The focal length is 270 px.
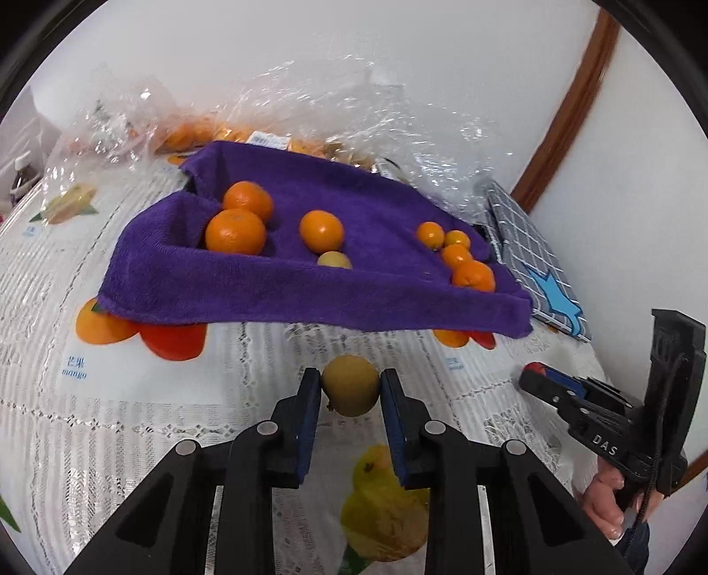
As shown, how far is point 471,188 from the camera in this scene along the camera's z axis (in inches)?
14.48

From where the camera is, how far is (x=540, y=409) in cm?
19.5

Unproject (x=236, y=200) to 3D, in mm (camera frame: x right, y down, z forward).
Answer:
(-82, -78, 175)

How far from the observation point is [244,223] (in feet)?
0.52

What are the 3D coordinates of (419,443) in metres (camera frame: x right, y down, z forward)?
(0.021, 0.041, 0.073)

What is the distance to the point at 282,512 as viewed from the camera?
0.09 meters

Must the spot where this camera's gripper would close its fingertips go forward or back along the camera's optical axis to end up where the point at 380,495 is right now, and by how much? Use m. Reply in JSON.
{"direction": "back", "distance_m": 0.022}

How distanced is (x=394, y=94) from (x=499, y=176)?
1.247ft

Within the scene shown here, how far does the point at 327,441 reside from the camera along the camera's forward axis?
0.12 meters

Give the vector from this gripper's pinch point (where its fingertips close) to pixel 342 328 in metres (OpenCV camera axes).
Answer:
(-0.004, -0.021, 0.046)

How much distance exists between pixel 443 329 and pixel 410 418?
145 mm

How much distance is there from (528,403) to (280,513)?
220mm

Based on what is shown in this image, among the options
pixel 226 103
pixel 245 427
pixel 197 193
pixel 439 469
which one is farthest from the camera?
pixel 226 103

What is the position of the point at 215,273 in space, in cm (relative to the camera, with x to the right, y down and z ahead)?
(-6.8, -1.7, 12.6)

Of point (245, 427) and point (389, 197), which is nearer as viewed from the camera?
point (245, 427)

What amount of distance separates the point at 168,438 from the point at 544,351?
36.4 centimetres

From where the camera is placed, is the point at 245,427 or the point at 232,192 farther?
the point at 232,192

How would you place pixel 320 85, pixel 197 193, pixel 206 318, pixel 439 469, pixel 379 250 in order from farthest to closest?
1. pixel 320 85
2. pixel 379 250
3. pixel 197 193
4. pixel 206 318
5. pixel 439 469

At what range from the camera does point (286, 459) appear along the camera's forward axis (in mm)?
68

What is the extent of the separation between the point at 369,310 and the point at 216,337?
0.09 m

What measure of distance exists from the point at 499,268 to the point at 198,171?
0.33 m

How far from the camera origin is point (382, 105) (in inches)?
13.69

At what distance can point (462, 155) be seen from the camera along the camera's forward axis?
0.34m

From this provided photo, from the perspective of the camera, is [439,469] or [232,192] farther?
[232,192]

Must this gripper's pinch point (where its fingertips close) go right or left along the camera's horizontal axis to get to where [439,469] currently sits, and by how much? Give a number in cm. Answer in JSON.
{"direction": "right", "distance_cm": 2.5}

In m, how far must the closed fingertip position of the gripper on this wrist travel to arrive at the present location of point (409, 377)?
0.06

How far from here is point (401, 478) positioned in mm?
67
